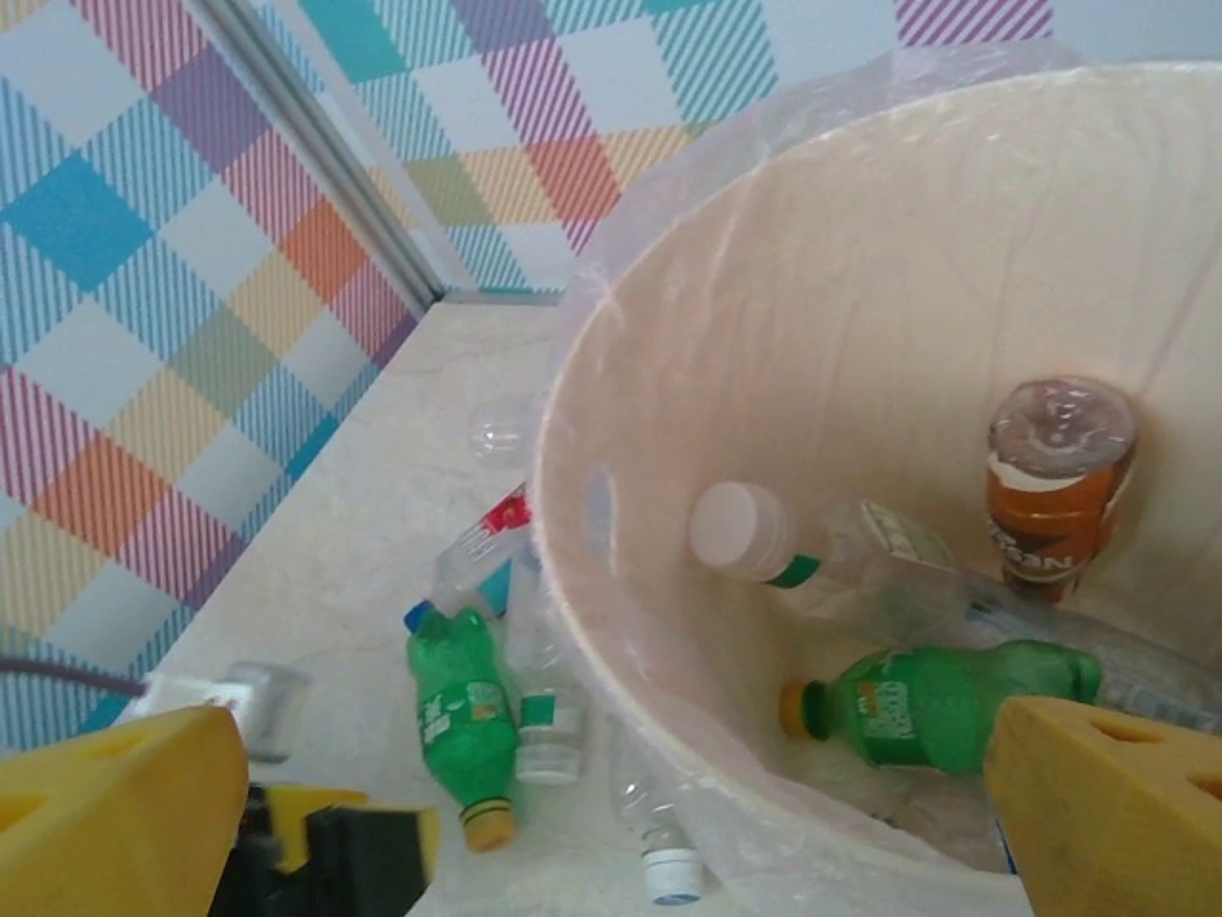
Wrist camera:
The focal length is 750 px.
A speaker who always confuses left and right asks for 'the left one' of the white-capped bottle @ <642, 807> and the green bottle @ <923, 705> in this picture. Which do they actually want, the green bottle @ <923, 705> or the white-capped bottle @ <642, 807>?
the green bottle
In a selfie-style mirrored version of this photo, is the brown bottle @ <1062, 434> on the left side?
yes
If the image were mirrored left-to-right, which side would the white-capped bottle @ <642, 807> be on relative to the green bottle @ <923, 705>, right or left?
right
